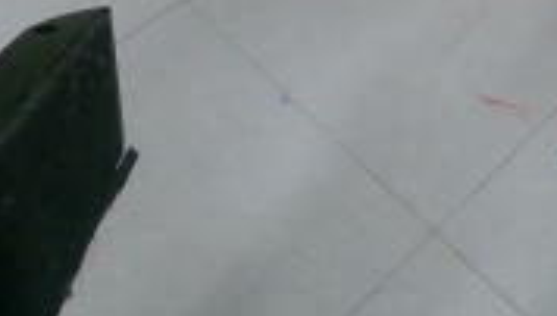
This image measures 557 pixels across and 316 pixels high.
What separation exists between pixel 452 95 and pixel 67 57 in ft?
0.37

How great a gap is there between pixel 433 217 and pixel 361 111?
0.108ft

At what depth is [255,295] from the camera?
15.1 cm

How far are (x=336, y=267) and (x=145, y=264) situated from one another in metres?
0.04

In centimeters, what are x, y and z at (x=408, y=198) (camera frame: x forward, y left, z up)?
(16.3, -3.1, -1.0)

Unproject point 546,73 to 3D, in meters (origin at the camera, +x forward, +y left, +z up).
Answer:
(0.181, -0.073, 0.023)

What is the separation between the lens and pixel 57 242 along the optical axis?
9.2 centimetres

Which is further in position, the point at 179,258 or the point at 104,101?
the point at 179,258

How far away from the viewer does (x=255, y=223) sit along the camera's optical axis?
159 mm

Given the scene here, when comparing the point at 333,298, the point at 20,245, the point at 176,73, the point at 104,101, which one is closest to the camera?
the point at 20,245

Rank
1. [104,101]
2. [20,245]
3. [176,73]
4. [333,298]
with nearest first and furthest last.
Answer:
[20,245] < [104,101] < [333,298] < [176,73]

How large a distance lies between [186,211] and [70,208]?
65mm

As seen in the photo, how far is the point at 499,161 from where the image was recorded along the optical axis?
0.553 feet

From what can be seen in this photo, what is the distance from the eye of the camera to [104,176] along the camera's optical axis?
0.11 meters

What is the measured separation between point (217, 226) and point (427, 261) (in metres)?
0.05

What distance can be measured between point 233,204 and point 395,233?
39 mm

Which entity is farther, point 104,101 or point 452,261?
point 452,261

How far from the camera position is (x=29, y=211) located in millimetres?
83

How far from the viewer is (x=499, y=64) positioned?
0.598 feet

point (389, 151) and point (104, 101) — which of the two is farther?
point (389, 151)

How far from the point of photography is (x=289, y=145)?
0.554 ft

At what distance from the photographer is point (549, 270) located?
6.13 inches

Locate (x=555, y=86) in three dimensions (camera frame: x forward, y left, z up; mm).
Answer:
(180, -75, 19)
